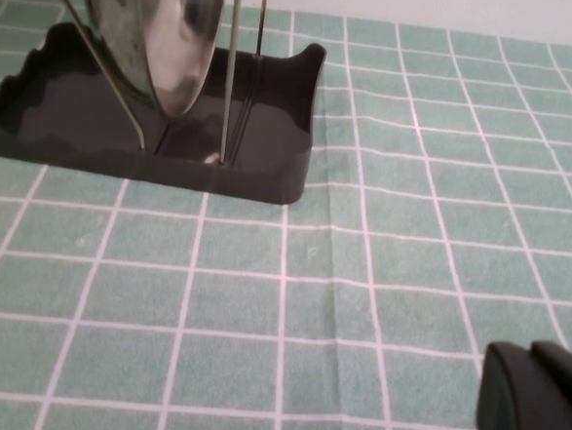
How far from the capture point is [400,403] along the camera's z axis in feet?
0.885

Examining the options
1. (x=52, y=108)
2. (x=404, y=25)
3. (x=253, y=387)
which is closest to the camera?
(x=253, y=387)

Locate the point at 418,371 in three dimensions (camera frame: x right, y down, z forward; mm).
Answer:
(64, 76, 284)

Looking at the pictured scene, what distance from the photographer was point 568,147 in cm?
45.1

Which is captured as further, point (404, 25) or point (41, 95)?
point (404, 25)

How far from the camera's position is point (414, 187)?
1.277ft

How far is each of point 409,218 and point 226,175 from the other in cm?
11.6

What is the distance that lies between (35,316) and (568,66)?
1.653ft

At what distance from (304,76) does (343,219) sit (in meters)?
0.147

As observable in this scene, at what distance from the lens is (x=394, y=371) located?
28.2 centimetres

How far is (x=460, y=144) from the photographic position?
1.427ft

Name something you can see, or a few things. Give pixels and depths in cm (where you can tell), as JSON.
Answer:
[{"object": "wires", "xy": [231, 77]}, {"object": "tray", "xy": [89, 140], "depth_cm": 38.0}]

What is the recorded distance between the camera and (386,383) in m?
0.276

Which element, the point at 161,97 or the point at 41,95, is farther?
the point at 41,95

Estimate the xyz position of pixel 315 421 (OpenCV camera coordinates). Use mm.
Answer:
(13, 90, 257)

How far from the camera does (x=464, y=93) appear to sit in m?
0.493

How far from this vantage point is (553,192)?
40.6 cm

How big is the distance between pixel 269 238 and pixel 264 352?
0.253ft
